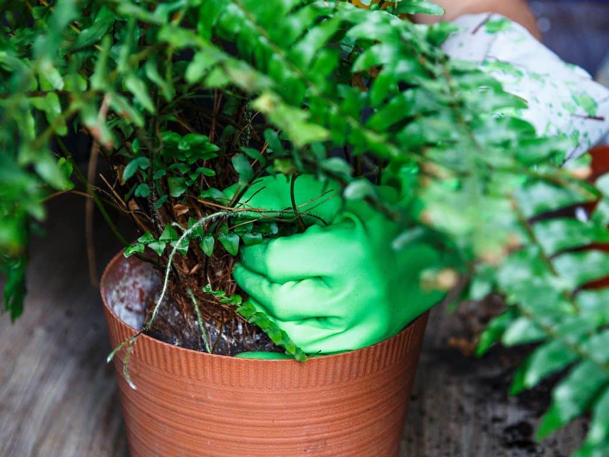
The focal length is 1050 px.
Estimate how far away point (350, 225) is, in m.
0.594
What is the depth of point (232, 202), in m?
0.603
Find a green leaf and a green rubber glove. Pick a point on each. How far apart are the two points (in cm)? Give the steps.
Green leaf: at (15, 285), depth ~ 61.4 cm
Green rubber glove: at (338, 279), depth ~ 58.9 cm
Difference across the image ~ 18.6 cm
Depth difference = 61.4 - 58.9 = 2.5 cm
Total distance = sqrt(difference across the image**2 + depth difference**2) = sqrt(18.6**2 + 2.5**2) = 18.8 cm
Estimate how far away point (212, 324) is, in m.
0.659
